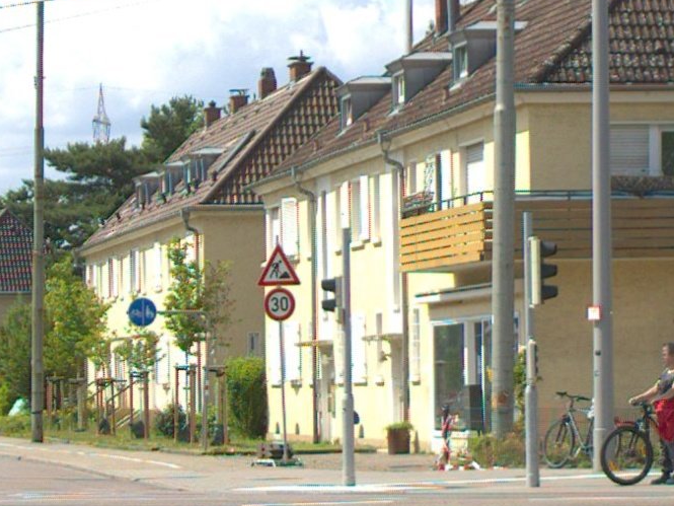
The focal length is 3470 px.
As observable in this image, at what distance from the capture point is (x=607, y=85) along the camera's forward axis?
59.3 m

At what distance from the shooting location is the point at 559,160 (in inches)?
2343

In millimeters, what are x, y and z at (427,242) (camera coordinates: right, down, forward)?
(1828, -209, 70921)

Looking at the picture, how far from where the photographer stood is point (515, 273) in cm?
6291

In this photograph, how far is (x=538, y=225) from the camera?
178 ft

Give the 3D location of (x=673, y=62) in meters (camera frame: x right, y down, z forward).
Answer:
(5.75, -3.24, 60.04)

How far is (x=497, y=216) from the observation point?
195ft

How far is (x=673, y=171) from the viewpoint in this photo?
58.9 metres

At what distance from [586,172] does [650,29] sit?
299cm

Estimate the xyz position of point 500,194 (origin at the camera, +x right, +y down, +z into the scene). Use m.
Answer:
(3.03, -1.07, 64.82)

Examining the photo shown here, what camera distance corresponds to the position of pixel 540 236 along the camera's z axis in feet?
178

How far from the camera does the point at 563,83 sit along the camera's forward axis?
5914 cm

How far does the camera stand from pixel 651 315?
5967 centimetres

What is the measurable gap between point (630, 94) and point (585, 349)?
438 cm
